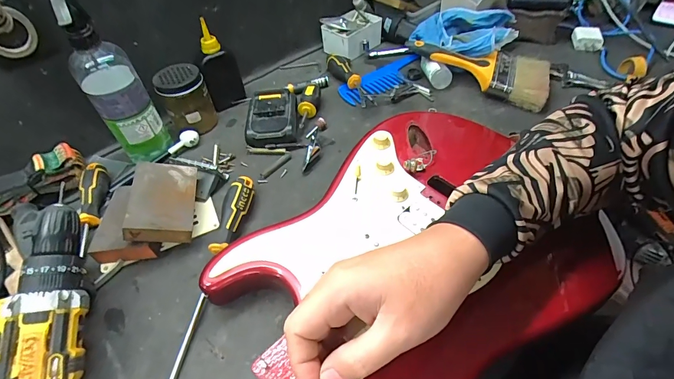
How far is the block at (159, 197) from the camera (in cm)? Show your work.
Opposite edges: (159, 163), (159, 242)
True span ≈ 9.5 cm
Span in pixels = 242 - 163 = 79 px
Focal length ≈ 360 px
Depth = focal length * true span / span in pixels = 360 * 9.5 / 79 = 43.3 cm
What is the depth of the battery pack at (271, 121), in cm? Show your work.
Opposite edges: (271, 89), (271, 144)
True span ≈ 8.4 cm
Span in pixels = 144 - 89 = 55 px
Depth = focal length * true span / span in pixels = 360 * 8.4 / 55 = 55.0 cm
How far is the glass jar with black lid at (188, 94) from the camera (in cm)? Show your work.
Opposite edges: (174, 64), (201, 134)
True span ≈ 11.7 cm
Span in pixels = sqrt((201 - 174)^2 + (134 - 64)^2) = 75 px
Depth = focal length * true span / span in pixels = 360 * 11.7 / 75 = 56.2 cm
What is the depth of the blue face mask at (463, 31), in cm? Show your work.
Opposite edges: (413, 30), (518, 35)
True span ≈ 18.5 cm
Span in pixels = sqrt((518 - 413)^2 + (35 - 30)^2) = 105 px
Depth = focal length * true span / span in pixels = 360 * 18.5 / 105 = 63.4 cm
